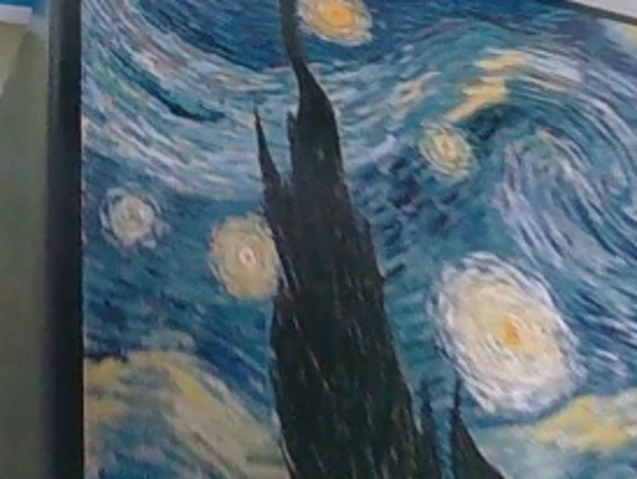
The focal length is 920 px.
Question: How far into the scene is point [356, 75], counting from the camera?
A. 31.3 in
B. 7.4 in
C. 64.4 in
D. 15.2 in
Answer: B

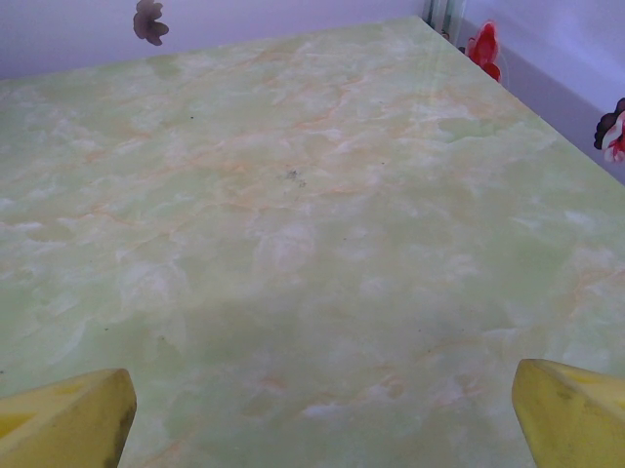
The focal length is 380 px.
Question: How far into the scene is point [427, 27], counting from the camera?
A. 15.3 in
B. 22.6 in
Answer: A

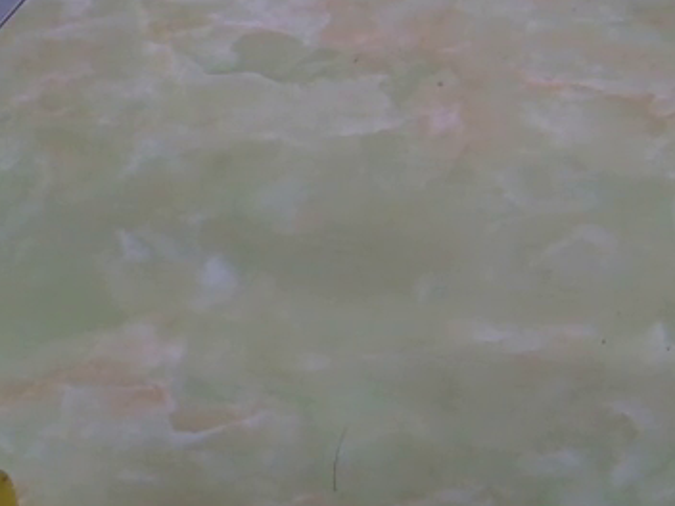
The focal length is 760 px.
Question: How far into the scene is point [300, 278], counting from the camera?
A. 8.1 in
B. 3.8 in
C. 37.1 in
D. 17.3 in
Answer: A

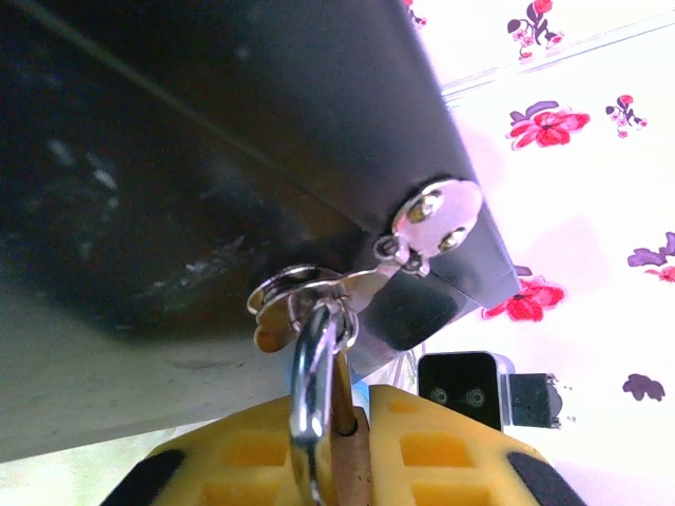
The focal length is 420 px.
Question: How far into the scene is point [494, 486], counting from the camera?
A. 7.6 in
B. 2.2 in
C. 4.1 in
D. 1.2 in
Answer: B

